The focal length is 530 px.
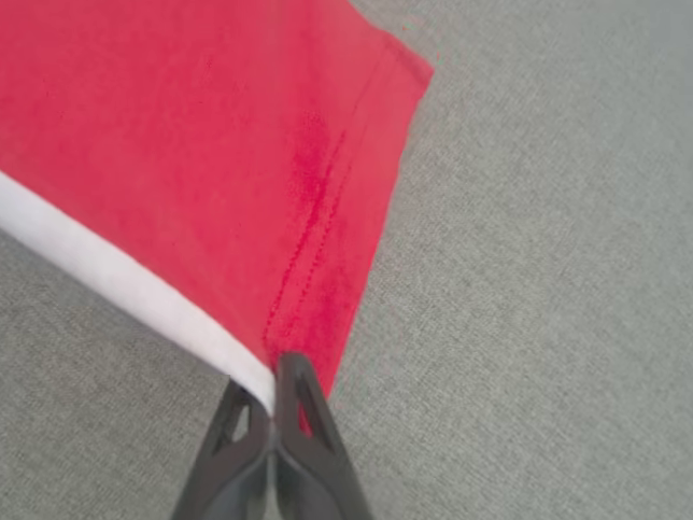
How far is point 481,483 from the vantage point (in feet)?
0.591

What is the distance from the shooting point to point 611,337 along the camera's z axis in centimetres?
21.1

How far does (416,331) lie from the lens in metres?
0.182

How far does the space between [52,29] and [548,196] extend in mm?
179

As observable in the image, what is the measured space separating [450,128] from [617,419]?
0.399ft

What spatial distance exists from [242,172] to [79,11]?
0.070m

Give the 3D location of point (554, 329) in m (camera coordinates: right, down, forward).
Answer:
(0.074, 0.026, 0.203)

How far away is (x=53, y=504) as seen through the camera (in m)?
0.136

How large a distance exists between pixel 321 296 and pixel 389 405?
0.042 m

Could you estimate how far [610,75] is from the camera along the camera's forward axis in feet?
0.810

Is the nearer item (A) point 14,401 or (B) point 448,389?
(A) point 14,401

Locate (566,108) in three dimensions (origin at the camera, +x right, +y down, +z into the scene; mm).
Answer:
(84, -58, 231)

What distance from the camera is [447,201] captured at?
19.7 cm

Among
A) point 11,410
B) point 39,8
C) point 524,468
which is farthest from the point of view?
point 524,468

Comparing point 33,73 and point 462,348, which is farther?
point 462,348

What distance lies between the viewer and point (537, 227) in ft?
0.687

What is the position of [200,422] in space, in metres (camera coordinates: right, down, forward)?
(-0.044, 0.049, 0.153)

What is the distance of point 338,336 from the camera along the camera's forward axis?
170 mm

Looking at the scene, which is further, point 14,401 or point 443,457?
point 443,457

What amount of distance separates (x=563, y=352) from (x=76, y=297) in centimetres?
16.7

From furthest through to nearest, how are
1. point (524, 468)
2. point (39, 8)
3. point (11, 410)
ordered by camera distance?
point (524, 468) → point (39, 8) → point (11, 410)

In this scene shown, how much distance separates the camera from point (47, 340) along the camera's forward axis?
0.143 metres

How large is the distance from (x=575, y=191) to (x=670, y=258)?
50mm
